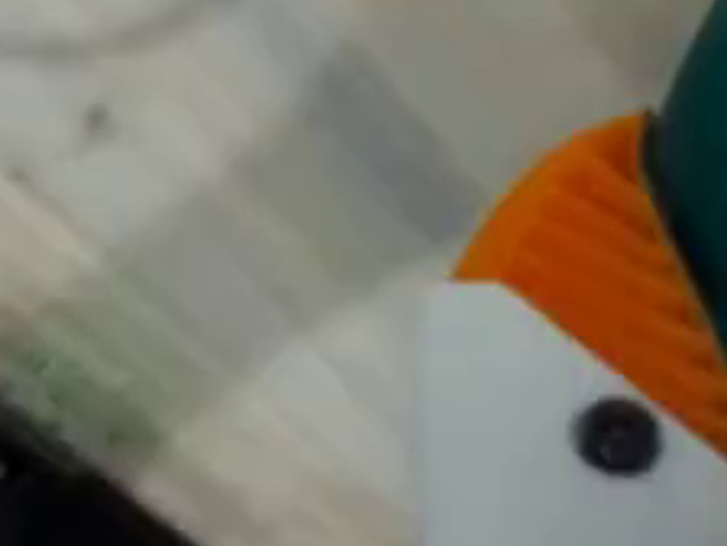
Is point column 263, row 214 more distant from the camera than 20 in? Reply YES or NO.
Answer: NO
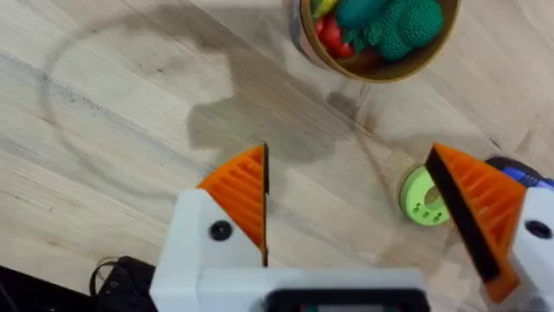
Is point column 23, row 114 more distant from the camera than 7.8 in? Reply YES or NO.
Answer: YES
